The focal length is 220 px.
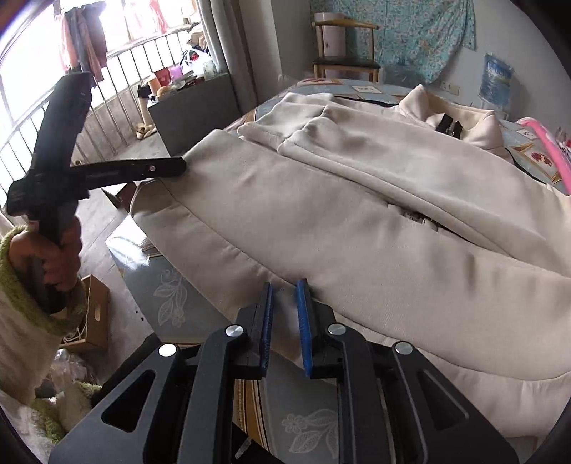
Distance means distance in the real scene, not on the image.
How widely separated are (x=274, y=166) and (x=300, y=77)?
5.674 ft

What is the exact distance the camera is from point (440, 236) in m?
0.129

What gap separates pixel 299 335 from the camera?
0.362 ft

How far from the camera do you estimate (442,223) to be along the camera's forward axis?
0.442 ft

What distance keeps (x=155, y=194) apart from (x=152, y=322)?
0.120m

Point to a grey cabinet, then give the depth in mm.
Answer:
(193, 111), 1147 mm

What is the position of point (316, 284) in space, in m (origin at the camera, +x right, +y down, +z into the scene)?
(0.019, 0.028, 0.124)

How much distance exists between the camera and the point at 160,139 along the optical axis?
1585 mm

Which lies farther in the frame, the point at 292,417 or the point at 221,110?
the point at 221,110

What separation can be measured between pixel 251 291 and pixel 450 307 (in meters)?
0.123

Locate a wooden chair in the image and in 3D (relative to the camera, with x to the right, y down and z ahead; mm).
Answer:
[343,61], at (371, -1080, 1002)

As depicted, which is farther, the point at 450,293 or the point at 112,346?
the point at 112,346

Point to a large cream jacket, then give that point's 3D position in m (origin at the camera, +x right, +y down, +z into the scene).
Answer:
(357,200), at (0.055, -0.027, 0.156)

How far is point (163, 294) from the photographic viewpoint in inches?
5.89

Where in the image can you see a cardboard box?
(95,314)

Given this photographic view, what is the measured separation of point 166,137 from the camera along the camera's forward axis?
1169 mm

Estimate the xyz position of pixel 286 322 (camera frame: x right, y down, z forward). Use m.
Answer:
(0.002, 0.048, 0.115)

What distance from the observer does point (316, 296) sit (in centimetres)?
12.1

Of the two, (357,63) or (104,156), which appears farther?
(104,156)

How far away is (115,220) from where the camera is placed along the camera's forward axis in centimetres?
100.4

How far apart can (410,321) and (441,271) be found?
0.042 metres
